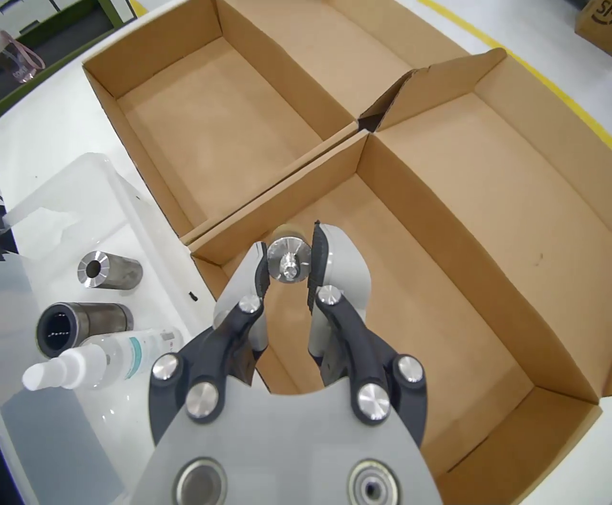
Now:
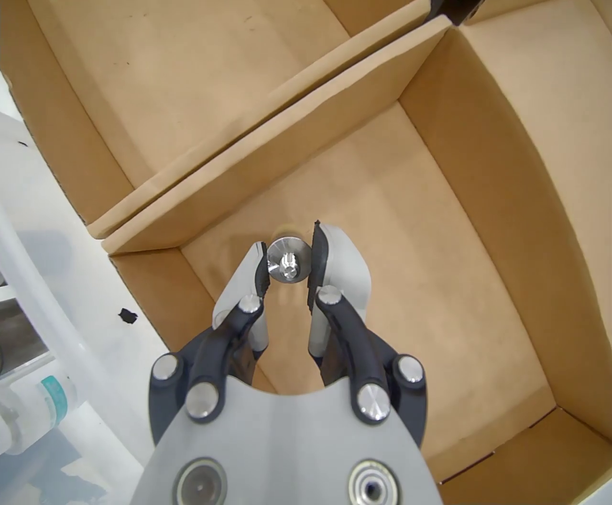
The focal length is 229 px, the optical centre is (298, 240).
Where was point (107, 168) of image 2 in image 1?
[180, 216]
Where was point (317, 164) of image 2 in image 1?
[310, 210]
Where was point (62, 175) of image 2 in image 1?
[165, 213]
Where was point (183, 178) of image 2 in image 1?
[237, 211]
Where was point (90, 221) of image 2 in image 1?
[181, 235]
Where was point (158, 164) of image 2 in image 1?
[209, 214]
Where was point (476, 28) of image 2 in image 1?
[383, 133]
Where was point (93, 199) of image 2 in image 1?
[178, 228]
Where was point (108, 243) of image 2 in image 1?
[191, 247]
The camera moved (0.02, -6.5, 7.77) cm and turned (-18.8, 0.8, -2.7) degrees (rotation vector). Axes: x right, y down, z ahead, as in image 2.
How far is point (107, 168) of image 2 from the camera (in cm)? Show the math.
In image 1: (180, 216)
Lens distortion: too large to triangulate
Estimated depth ≈ 15.7 cm
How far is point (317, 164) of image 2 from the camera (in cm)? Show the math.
In image 1: (310, 210)
Lens distortion: small
Corrected for the turn = (310, 210) rotated by (18.8, -0.8, 2.7) degrees = (311, 128)
Disparity in y = 128 - 164 = -36 px
Pixels from centre = 128 - 240 = -112 px
Depth = (focal length × move down - pixels from centre × move ahead) / disparity = (229 × (-6.5) - (-112) × 7.77) / (-36) = (-1488.5 - (-870.24)) / (-36) = -618.26 / (-36) = 17.2 cm
